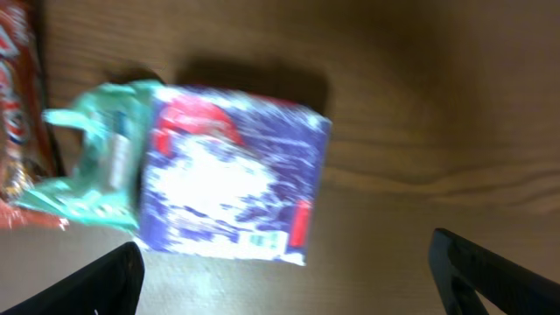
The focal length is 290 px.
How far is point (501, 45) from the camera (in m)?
0.27
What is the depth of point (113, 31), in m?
0.23
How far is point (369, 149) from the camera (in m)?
0.27
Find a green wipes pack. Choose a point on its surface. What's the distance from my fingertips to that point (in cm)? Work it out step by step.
Where the fingertips would meet: at (276, 260), depth: about 9.5 cm
Green wipes pack: at (90, 197), depth: about 19.7 cm
Ahead = object depth - fingertip depth = 19.7 - 9.5 = 10.2 cm
Right of the fingertips: about -13.1 cm
Down from the fingertips: about -0.6 cm
Distance = sqrt(ahead^2 + right^2 + down^2) = sqrt(10.2^2 + (-13.1)^2 + (-0.6)^2) = 16.6 cm
